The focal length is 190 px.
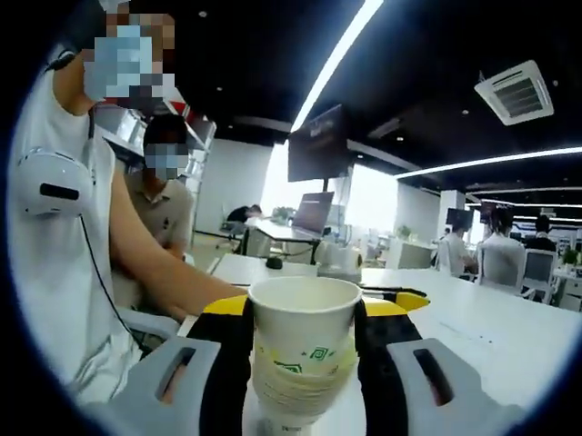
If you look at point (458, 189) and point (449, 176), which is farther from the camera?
point (458, 189)

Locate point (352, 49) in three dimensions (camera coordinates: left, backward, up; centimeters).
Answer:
(-59.2, -159.1, 187.5)

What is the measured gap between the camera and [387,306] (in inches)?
3.36

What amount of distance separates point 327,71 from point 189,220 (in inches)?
79.78

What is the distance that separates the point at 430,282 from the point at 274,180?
455.7 cm

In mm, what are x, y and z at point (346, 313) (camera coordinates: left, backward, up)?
(-23, -86, -52)

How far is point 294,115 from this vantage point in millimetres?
3472

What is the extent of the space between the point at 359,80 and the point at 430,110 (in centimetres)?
121.7

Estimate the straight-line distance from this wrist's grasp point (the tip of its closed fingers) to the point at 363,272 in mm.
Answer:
787

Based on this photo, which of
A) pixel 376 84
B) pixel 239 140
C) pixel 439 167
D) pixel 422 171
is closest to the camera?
pixel 376 84

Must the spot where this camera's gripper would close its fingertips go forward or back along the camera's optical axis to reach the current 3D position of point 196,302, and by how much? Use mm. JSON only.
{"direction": "forward", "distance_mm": 156}

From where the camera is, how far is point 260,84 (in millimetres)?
2574

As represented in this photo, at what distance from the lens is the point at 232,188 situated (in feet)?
15.542

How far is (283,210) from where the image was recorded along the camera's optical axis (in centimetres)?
313.9

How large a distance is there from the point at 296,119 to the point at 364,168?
3.020 meters

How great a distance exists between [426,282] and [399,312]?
852mm

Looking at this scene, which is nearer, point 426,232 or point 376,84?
point 376,84

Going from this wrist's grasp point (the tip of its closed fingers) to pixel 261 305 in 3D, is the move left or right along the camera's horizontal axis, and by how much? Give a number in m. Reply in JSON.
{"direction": "left", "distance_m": 0.031}

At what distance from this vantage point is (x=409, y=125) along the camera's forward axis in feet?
9.357

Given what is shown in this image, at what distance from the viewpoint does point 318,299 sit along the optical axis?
13.0cm

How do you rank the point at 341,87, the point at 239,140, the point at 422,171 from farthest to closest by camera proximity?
1. the point at 239,140
2. the point at 422,171
3. the point at 341,87

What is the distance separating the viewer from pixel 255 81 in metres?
2.490

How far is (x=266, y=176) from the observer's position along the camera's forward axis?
4.904m

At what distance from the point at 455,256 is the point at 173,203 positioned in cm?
236.9

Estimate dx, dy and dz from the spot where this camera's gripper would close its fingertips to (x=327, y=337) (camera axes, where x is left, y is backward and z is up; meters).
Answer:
(-0.002, 0.046, -0.008)

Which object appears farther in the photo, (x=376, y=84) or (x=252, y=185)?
(x=252, y=185)

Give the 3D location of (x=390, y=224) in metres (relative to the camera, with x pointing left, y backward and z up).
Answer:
(-2.734, -5.470, -0.426)
